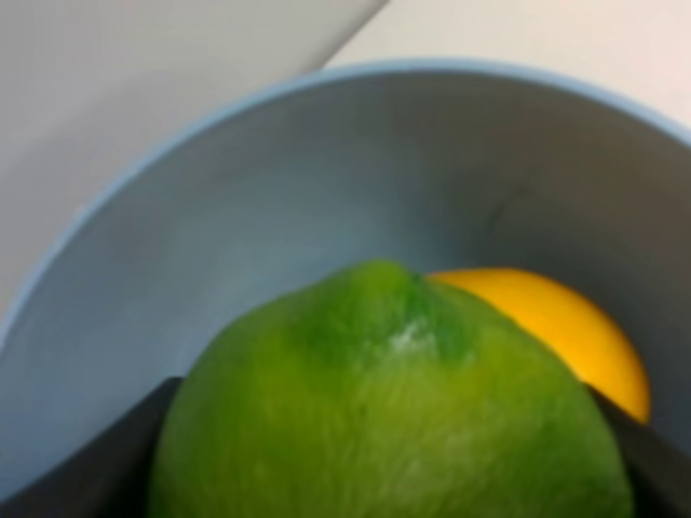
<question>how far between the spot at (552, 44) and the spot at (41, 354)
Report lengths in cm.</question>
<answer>Roughly 20.3 cm.</answer>
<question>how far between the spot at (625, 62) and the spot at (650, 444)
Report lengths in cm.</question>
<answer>Roughly 18.5 cm.</answer>
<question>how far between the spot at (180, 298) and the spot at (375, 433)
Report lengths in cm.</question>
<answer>Roughly 12.9 cm.</answer>
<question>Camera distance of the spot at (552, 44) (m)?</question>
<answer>0.248 m from the camera.</answer>
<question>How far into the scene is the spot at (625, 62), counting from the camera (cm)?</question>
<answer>Somewhere near 24.1 cm.</answer>
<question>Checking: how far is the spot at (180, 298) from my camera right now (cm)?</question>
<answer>About 19.1 cm.</answer>
